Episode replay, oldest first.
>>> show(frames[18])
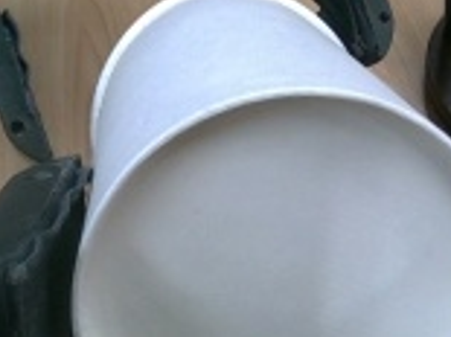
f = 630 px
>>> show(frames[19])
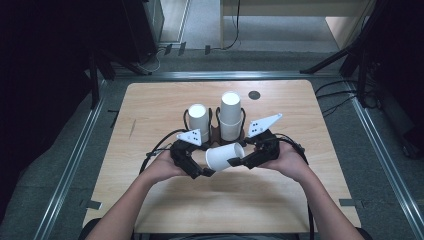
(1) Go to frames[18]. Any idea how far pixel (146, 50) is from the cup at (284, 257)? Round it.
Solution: 5cm
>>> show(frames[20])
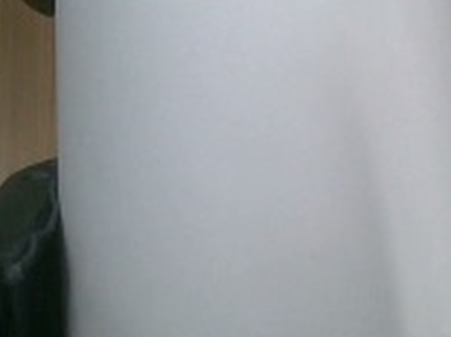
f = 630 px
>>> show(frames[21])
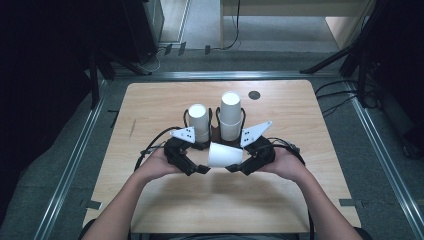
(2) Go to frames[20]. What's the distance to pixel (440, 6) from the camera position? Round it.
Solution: 8cm
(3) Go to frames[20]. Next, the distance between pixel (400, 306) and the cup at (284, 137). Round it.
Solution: 2cm
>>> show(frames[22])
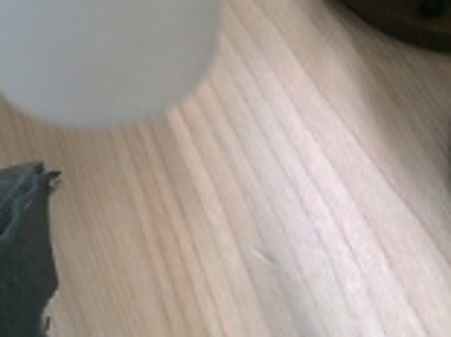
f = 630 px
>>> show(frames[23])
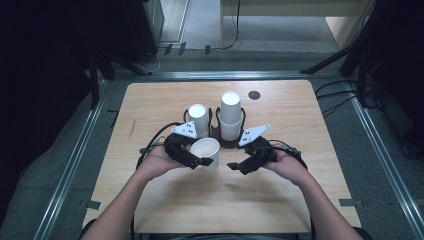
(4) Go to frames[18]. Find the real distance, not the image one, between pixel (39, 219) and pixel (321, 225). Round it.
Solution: 4cm
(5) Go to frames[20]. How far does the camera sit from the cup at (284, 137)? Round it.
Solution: 6cm
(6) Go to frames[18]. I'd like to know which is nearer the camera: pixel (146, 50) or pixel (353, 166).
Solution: Pixel (353, 166)
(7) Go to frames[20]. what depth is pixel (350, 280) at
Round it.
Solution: 6cm
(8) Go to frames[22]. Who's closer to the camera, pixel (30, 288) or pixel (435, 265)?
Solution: Pixel (30, 288)
